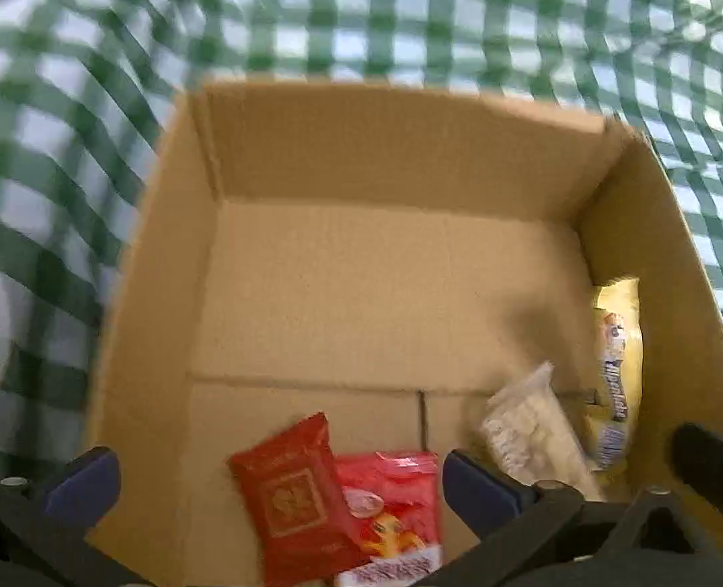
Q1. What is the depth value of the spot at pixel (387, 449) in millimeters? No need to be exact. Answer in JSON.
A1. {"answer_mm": 262}

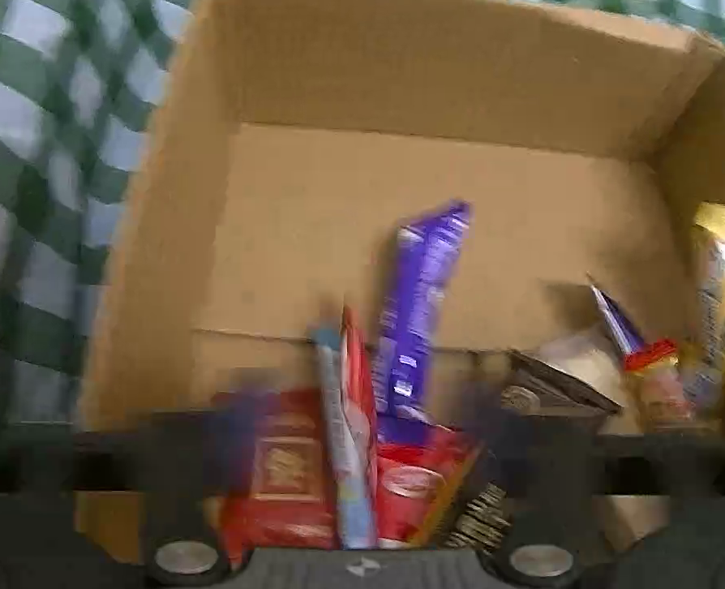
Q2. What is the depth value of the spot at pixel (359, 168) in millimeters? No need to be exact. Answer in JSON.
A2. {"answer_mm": 330}

